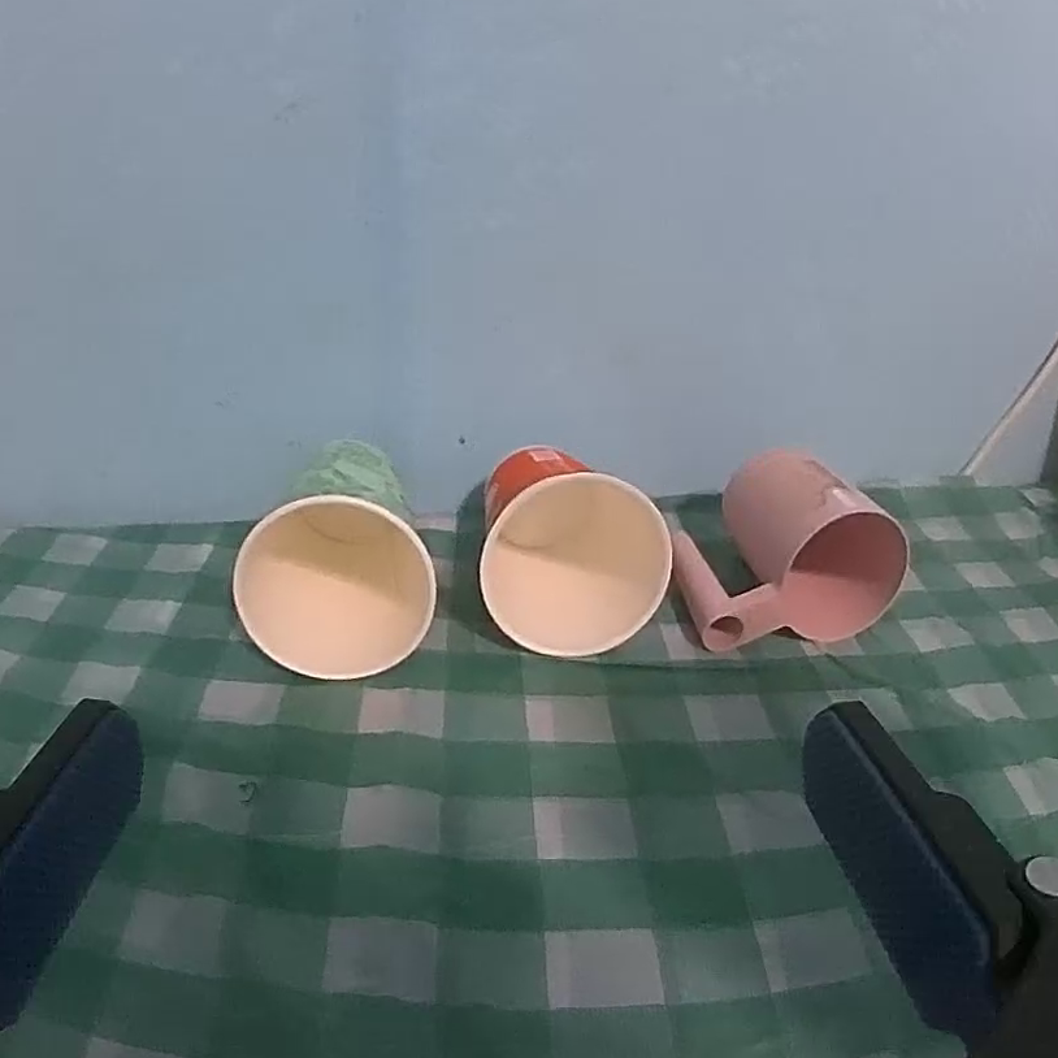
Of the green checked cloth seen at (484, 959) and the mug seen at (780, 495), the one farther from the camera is the mug.
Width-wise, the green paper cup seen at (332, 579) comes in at 0.086 meters.
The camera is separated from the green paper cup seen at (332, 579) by 0.383 meters.
